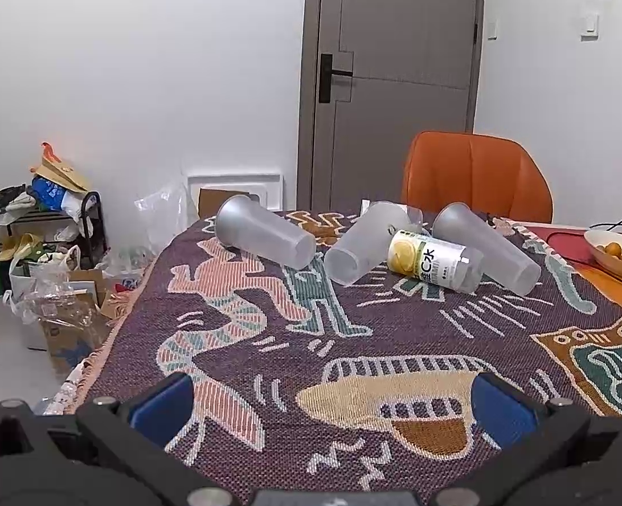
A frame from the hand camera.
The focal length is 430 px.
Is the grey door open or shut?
The grey door is shut.
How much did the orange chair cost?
Can't tell from the photo
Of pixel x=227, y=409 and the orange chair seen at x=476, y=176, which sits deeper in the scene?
orange chair seen at x=476, y=176
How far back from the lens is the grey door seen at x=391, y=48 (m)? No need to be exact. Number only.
1.84
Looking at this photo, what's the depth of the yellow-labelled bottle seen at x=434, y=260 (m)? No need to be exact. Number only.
0.55
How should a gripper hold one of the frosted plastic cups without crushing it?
Gently, with light pressure
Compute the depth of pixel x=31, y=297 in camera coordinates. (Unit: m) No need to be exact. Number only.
1.21
